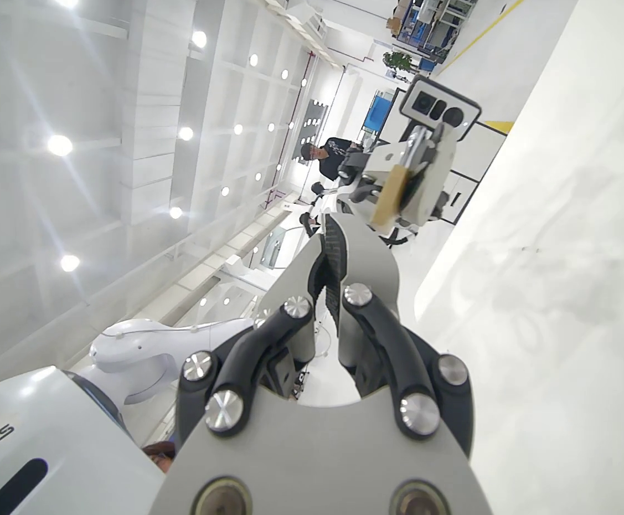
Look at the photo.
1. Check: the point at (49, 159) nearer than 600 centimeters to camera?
yes
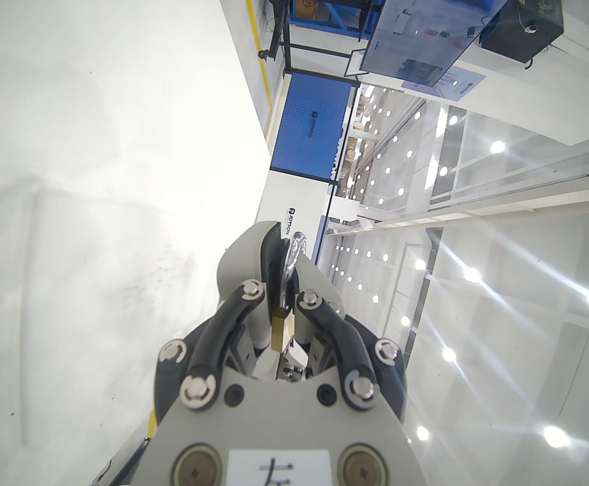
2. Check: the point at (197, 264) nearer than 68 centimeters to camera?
yes
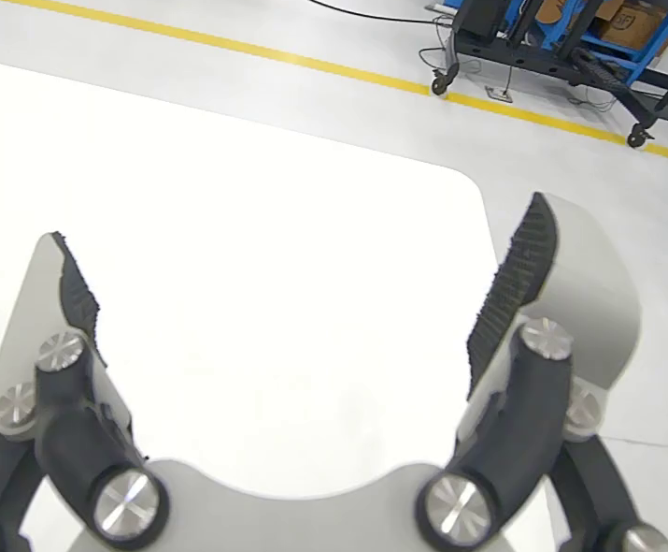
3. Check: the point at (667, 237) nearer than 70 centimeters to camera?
no
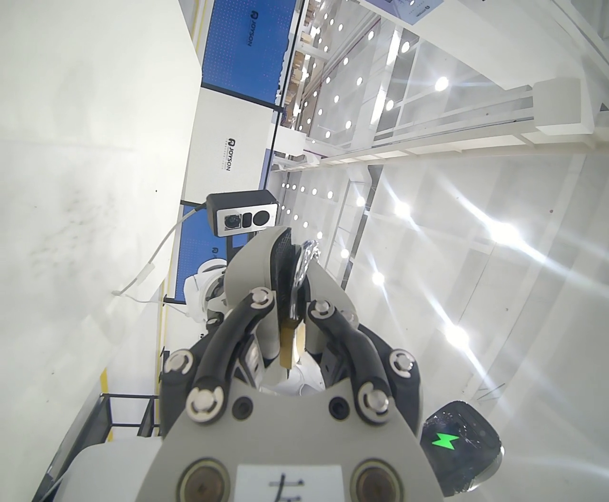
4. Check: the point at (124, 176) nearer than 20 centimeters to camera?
no
